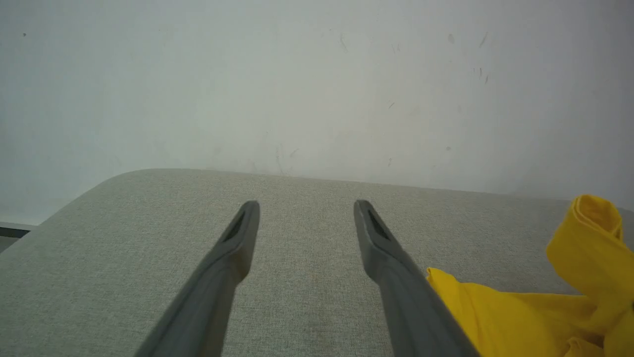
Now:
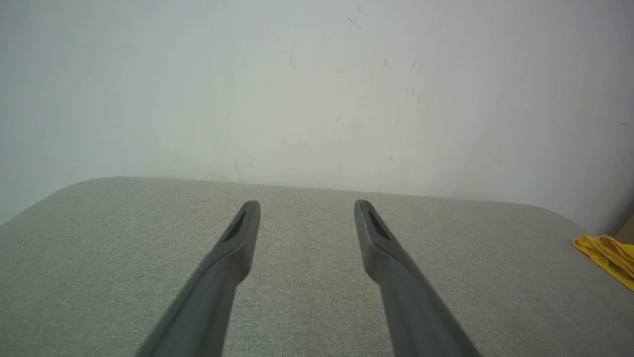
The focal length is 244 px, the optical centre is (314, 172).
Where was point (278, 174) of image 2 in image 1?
[321, 166]
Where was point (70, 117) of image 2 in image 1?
[112, 107]
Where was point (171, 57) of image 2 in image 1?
[212, 41]
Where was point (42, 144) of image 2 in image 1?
[87, 135]
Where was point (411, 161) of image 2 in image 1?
[471, 154]
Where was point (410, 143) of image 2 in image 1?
[471, 133]
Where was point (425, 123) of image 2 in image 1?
[491, 110]
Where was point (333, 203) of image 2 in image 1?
[393, 202]
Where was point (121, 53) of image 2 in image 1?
[160, 39]
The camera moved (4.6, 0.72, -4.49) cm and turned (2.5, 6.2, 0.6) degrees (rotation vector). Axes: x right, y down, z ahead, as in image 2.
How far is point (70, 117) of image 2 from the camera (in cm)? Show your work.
Match in image 1: (112, 107)
Lens distortion: too large to triangulate
Estimated depth: about 53.4 cm
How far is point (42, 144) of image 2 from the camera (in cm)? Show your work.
Match in image 1: (87, 135)
Lens distortion: too large to triangulate
Estimated depth: about 55.7 cm
